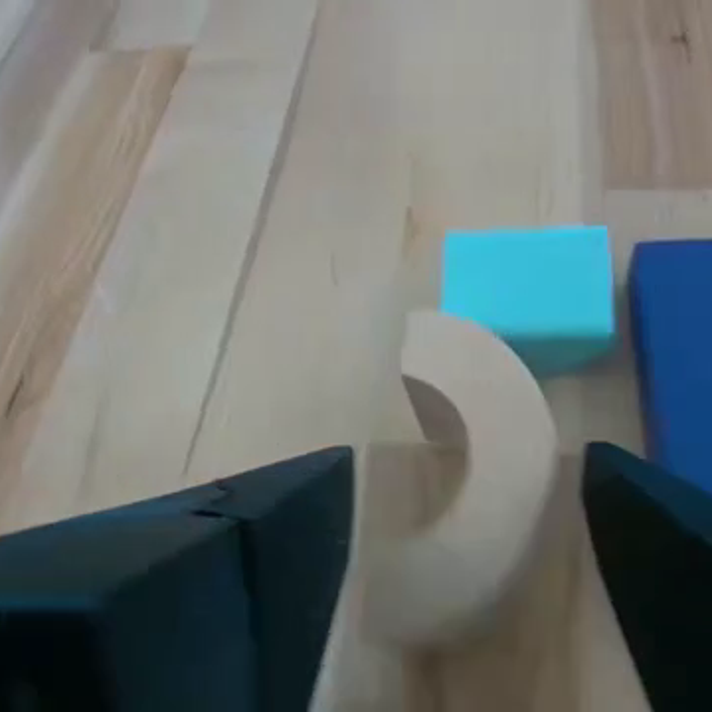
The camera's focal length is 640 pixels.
> In a y-up frame laid over the photo, is the y component of the offset vector from the teal cube near 525,295 toward the pale wooden arch block near 479,465 positive or negative?
Negative.
> Sliding a ruler held flat across the picture from its bottom edge upward, which of the pale wooden arch block near 479,465 or the teal cube near 525,295 does the ruler reach first?
The pale wooden arch block.
> Should a person facing the camera turn right to look at the teal cube near 525,295?
No.
